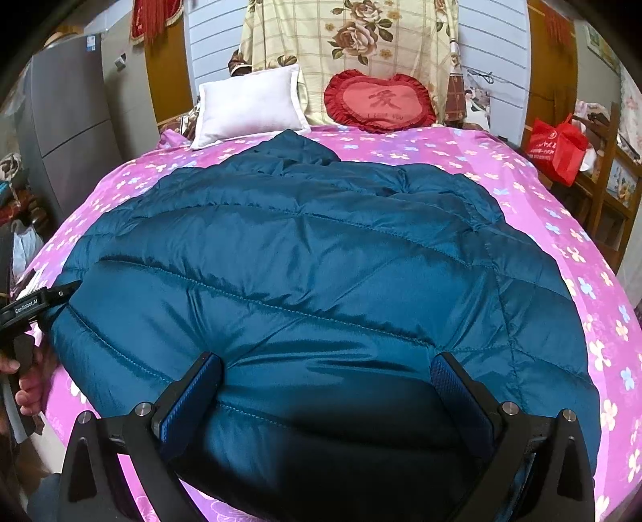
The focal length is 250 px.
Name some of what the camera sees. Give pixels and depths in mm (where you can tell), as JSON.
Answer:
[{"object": "pillow", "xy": [248, 104], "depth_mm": 688}, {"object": "bedspread", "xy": [559, 211]}, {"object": "jacket", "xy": [301, 249]}]

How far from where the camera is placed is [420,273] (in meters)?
0.120

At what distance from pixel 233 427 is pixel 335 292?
3.10 inches

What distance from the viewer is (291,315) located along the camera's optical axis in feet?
0.387

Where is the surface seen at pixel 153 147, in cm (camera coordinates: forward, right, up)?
(123.0, -118.2, 96.3)

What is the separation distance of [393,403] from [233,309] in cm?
9.0

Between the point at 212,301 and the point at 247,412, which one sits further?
the point at 212,301

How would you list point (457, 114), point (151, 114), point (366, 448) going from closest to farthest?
point (366, 448), point (457, 114), point (151, 114)

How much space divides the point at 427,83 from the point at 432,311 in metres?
1.103

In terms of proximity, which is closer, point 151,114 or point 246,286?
point 246,286

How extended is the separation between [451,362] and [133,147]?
85.08 inches

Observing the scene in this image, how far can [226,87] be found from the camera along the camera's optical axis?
687 mm

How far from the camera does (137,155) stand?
1.287m

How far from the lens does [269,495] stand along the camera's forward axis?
0.228 ft

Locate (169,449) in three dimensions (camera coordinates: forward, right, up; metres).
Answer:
(0.056, -0.050, -0.053)

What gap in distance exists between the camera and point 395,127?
77.6 centimetres

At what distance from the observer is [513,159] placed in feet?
1.583

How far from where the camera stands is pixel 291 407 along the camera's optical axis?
0.097 m
